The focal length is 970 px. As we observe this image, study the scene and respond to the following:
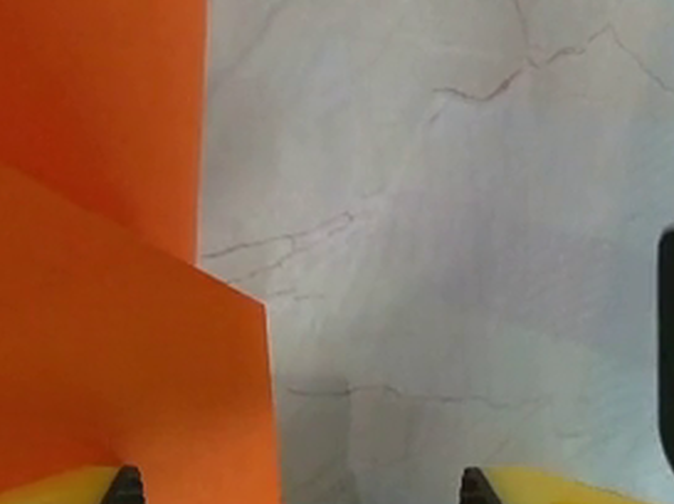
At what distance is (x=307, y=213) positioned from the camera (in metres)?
0.137

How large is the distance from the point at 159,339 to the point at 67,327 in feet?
0.033

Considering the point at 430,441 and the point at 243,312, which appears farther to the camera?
the point at 430,441

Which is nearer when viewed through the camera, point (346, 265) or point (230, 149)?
point (230, 149)

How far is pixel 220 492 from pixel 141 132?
3.9 cm

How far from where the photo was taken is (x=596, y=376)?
25.7 centimetres

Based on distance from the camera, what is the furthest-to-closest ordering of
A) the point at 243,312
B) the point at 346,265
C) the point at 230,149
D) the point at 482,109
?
the point at 482,109 > the point at 346,265 > the point at 230,149 > the point at 243,312

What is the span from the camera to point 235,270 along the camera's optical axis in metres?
0.128

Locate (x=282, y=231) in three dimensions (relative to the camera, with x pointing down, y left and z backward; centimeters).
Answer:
(-0.3, 0.8, -13.4)

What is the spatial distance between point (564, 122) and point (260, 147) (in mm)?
94

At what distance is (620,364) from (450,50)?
14.2 cm

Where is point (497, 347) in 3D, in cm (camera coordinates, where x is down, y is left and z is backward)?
(1.9, -3.2, -20.1)

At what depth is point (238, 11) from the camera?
0.376 ft

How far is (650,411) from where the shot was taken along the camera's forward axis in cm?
30.7

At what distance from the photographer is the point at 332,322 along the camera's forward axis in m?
0.150

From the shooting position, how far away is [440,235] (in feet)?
0.559

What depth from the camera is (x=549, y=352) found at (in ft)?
0.739

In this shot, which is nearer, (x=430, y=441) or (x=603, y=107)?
(x=430, y=441)

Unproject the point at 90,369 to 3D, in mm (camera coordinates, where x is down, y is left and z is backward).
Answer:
(10, 22, -87)

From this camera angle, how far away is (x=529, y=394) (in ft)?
0.727

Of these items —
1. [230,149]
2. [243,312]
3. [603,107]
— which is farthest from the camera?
[603,107]

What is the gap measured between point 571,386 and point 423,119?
0.112 metres

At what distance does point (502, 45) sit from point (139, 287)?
10.3 centimetres
